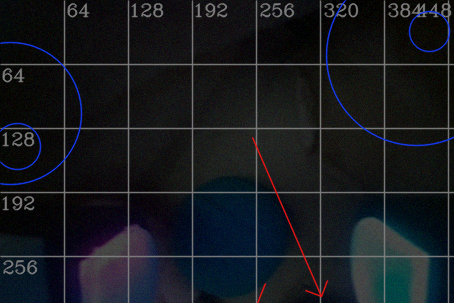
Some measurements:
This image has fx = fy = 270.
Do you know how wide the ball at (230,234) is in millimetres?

Something like 40 millimetres.

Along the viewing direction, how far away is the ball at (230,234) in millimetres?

Roughly 82 millimetres.

